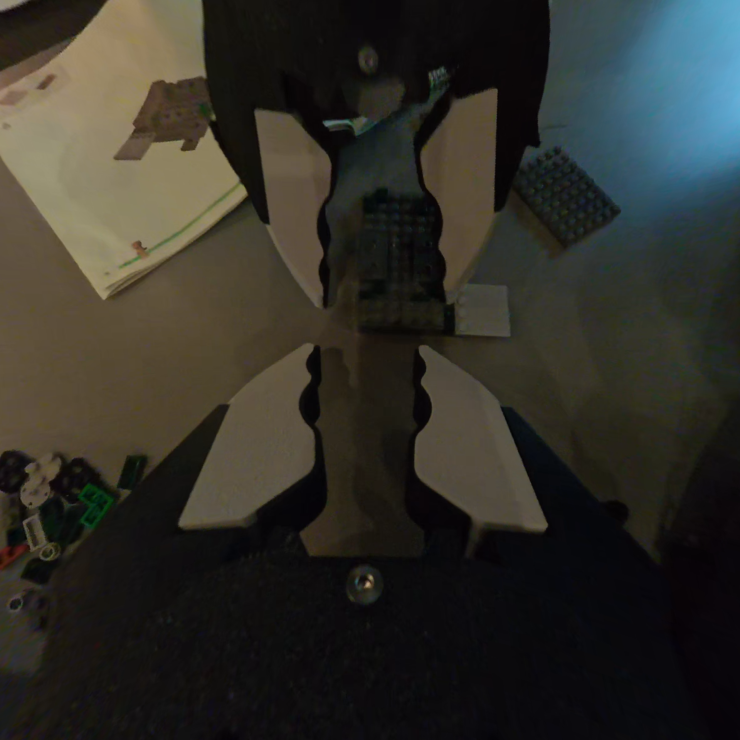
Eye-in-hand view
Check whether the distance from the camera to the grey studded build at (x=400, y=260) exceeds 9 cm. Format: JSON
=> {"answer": true}
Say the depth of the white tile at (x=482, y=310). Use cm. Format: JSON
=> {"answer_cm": 19}
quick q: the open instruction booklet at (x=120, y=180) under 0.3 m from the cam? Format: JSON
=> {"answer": true}
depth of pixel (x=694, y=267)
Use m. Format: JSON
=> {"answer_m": 0.20}
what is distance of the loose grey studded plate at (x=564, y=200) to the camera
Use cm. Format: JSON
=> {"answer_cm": 21}
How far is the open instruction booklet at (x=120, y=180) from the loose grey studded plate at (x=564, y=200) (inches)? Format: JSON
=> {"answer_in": 11}
